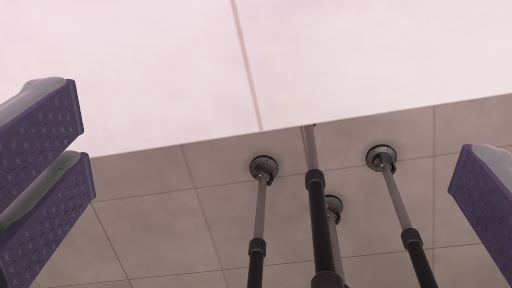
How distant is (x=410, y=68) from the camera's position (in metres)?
0.296

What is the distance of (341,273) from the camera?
44.12 inches

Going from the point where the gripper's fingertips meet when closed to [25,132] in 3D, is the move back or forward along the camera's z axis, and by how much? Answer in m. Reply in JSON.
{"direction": "back", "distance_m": 0.032}

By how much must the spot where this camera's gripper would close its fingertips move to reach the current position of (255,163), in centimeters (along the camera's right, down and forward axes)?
(-0.6, 6.0, 118.7)

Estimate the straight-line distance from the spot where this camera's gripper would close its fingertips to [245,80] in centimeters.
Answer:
18.3

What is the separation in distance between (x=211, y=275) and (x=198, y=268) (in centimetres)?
6.1

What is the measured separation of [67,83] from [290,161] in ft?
4.027

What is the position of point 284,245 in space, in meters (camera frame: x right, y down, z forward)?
(0.107, 0.381, 1.514)

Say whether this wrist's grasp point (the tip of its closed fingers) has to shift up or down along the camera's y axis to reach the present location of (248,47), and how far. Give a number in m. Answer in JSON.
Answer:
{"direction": "up", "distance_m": 0.074}

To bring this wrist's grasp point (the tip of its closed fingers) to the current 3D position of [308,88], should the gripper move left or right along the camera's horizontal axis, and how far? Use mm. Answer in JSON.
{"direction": "right", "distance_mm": 36}

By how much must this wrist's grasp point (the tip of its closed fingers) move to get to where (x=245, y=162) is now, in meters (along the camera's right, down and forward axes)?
(-0.039, 0.058, 1.214)

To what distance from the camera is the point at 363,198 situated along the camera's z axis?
4.551ft

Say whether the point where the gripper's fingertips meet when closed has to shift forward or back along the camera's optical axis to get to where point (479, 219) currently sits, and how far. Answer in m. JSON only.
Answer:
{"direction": "back", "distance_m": 0.018}

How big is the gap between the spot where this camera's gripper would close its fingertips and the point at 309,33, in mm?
179

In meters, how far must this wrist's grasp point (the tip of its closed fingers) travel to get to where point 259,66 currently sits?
0.180

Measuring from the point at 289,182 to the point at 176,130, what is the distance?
1066 millimetres

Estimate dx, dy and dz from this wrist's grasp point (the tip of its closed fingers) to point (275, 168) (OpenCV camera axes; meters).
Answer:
(0.060, 0.077, 1.191)

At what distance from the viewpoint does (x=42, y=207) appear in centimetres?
11.2

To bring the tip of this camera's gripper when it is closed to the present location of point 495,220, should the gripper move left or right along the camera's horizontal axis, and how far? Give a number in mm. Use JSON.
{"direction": "right", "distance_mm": 59}

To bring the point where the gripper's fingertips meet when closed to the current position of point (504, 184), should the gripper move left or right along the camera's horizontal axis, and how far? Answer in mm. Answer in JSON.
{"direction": "right", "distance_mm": 62}
